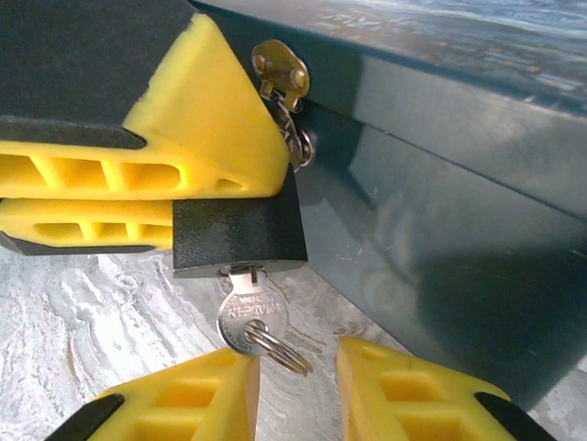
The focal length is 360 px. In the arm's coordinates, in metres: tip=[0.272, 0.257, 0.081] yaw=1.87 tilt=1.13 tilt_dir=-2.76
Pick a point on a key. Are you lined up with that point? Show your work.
Key: pixel (253, 319)
Spot straight below the gripper: (299, 356)
Gap right in the picture ≈ -0.006 m
Gap up in the picture ≈ 0.003 m
Picture right, in the arm's axes = (cos(yaw), sin(yaw)) = (cos(1.87), sin(1.87)) = (-0.295, 0.956)
Picture up, in the arm's axes = (-sin(yaw), cos(yaw)) = (-0.956, -0.295)
Move = gap right × picture right + gap up × picture up = -0.006 × (-0.295, 0.956) + 0.003 × (-0.956, -0.295) = (-0.001, -0.007) m
New position = tip + move = (0.272, 0.257) + (-0.001, -0.007) = (0.271, 0.250) m
Length of the move = √((-0.001)² + (-0.007)²) = 0.007 m
Lined up (within 0.02 m)? 0.007 < 0.02, so yes
